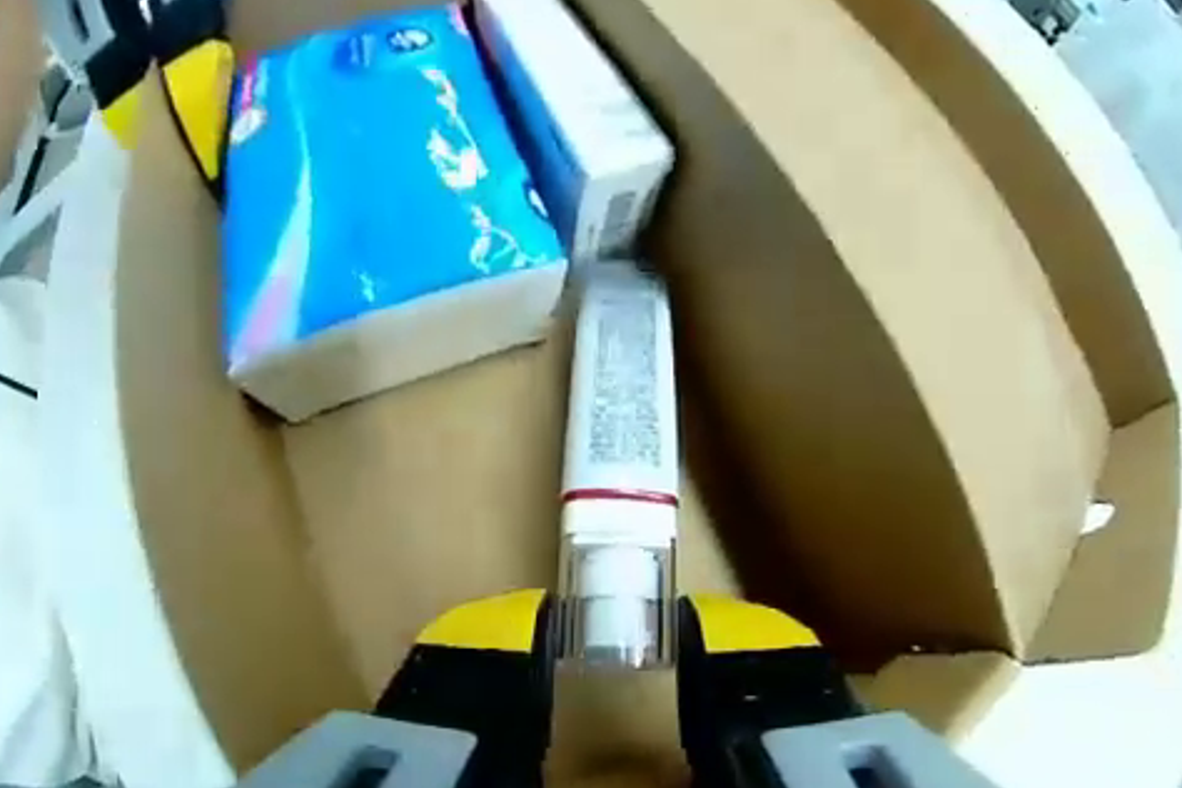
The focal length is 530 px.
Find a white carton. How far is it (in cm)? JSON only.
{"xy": [597, 148], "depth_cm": 13.7}
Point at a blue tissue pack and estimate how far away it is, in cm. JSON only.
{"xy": [392, 248], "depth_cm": 12.6}
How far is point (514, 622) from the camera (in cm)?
8.7
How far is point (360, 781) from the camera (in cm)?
4.6
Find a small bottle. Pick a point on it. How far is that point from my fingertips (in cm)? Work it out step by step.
Where the fingertips would meet: at (642, 575), depth ≈ 12.8 cm
Small bottle: at (619, 472), depth ≈ 12.2 cm
Ahead = object depth - fingertip depth = 12.2 - 12.8 = -0.6 cm
Right of the fingertips ≈ -0.6 cm
Down from the fingertips ≈ -2.9 cm
Distance = √(ahead² + right² + down²) = √((-0.6)² + (-0.6)² + (-2.9)²) = 3.0 cm
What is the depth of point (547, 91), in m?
0.144
